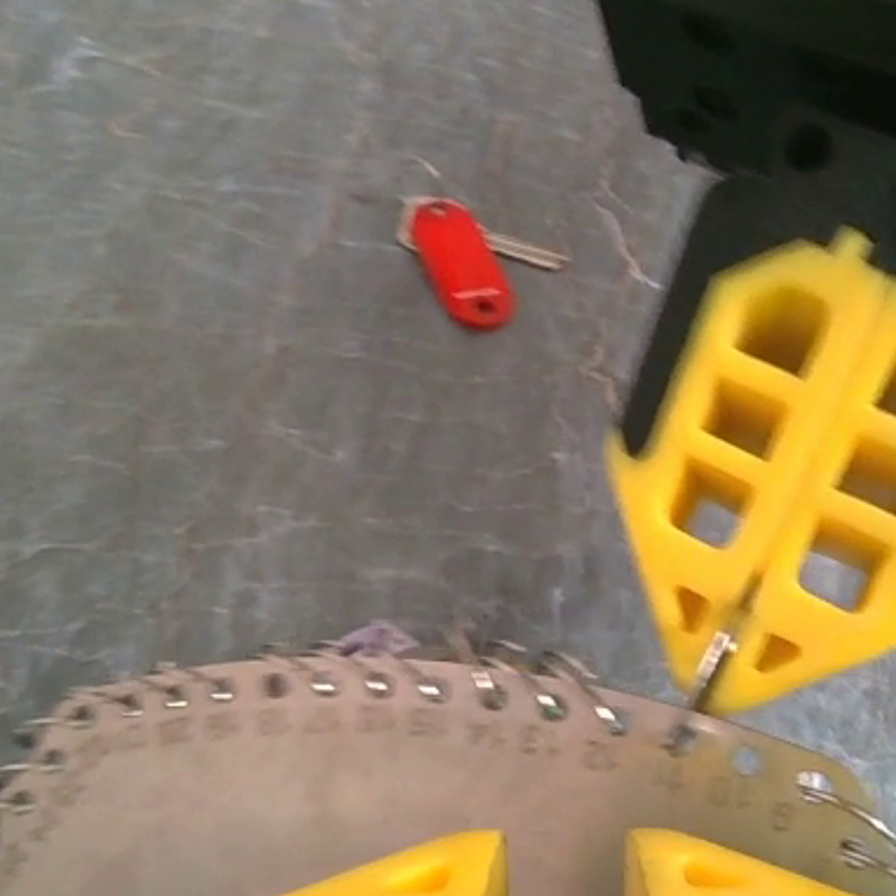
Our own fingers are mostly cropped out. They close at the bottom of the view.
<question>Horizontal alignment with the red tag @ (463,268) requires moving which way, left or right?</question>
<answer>Left</answer>
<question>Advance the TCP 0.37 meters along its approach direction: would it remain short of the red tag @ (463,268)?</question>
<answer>No</answer>
